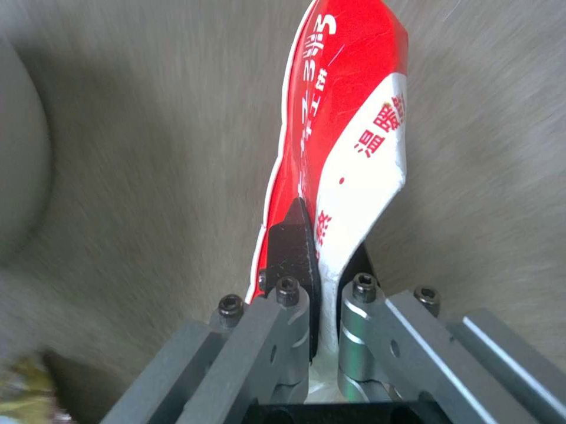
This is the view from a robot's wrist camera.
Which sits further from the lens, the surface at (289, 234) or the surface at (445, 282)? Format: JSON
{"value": "surface at (445, 282)"}
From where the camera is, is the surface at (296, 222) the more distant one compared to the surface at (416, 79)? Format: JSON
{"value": false}
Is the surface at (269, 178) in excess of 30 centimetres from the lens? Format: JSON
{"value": false}
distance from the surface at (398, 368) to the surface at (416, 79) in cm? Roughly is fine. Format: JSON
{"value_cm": 13}
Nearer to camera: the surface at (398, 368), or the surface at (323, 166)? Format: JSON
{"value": "surface at (398, 368)"}
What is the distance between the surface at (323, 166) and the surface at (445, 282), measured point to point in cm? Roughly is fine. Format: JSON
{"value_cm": 9}
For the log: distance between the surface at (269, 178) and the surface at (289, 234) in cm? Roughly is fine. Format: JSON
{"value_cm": 6}
